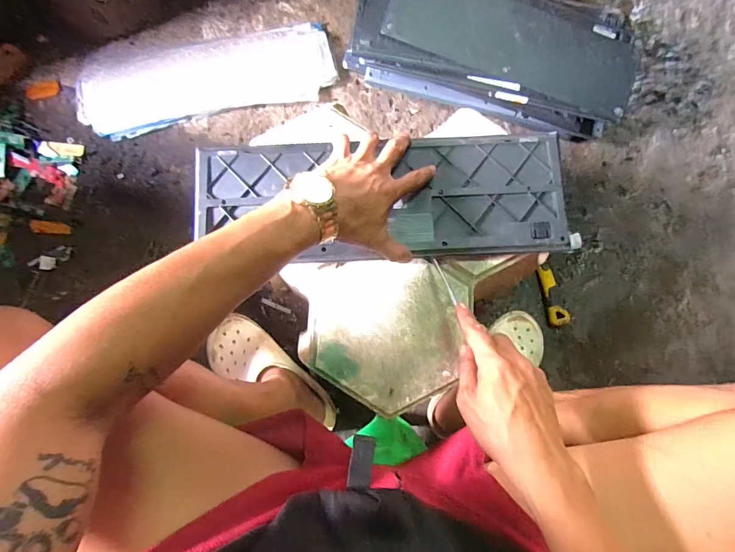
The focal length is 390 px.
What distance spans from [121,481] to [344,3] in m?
0.865

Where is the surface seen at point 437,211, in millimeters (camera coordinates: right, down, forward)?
(84, -78, 475)

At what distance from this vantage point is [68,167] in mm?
731

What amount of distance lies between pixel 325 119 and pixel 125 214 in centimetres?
47.8

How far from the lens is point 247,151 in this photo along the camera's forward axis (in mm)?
484

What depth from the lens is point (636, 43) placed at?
64.0 centimetres

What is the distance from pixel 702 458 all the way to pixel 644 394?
0.086m

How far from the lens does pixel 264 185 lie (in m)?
0.481

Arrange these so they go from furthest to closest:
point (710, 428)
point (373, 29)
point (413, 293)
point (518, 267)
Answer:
point (373, 29) > point (518, 267) > point (413, 293) > point (710, 428)

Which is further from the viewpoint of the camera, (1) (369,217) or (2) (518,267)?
(2) (518,267)

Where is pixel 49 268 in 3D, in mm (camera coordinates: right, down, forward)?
(-579, -13, 716)

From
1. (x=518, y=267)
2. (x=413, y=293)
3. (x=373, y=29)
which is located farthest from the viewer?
(x=373, y=29)

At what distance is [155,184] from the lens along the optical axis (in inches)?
29.10

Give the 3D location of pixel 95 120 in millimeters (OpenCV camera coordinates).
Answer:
(-508, -290, 736)

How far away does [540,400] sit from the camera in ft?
1.125

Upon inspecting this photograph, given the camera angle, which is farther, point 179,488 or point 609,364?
point 609,364

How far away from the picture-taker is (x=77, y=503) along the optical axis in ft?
0.701

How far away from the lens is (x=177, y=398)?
43.1cm

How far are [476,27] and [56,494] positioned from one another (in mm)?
749

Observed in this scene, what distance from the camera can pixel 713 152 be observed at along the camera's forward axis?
0.786m

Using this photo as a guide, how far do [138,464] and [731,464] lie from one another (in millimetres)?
517

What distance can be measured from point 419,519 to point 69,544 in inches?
10.52
